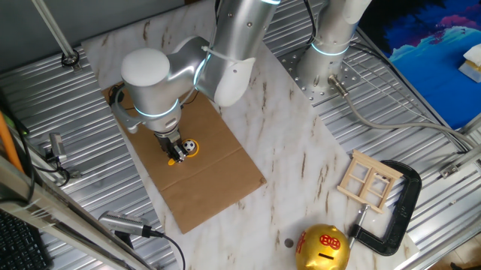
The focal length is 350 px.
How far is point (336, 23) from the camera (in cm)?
97.0
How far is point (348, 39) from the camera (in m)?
1.033
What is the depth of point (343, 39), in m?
1.020
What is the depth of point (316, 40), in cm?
106.3
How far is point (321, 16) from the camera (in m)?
1.001
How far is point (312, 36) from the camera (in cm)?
108.1
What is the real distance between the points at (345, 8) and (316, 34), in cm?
14.8
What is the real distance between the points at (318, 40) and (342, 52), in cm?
9.2
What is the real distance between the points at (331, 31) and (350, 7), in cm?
11.3
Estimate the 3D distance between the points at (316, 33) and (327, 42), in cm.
4.3
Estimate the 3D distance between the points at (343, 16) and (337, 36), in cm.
7.6
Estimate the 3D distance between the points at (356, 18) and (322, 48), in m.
0.139
